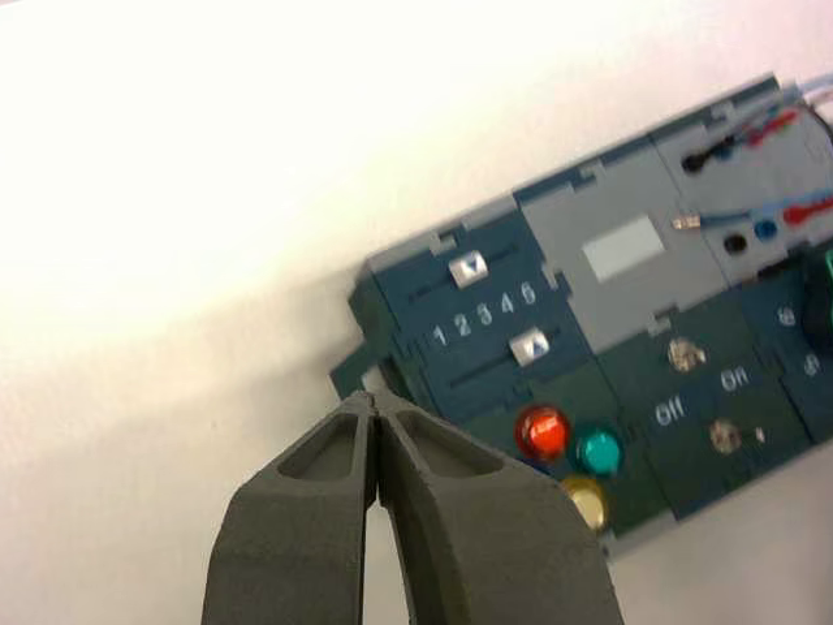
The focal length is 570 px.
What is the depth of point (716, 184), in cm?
35.2
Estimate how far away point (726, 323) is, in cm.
34.2
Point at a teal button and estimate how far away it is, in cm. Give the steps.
Location: (598, 449)
Opposite edges: (578, 453), (621, 453)
Size in pixels = 621 - 578 = 43 px
Real size ≈ 2.5 cm
Depth = focal length · real size / size in pixels = 570 · 2.5 / 43 = 33.1 cm
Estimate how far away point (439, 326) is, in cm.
32.9
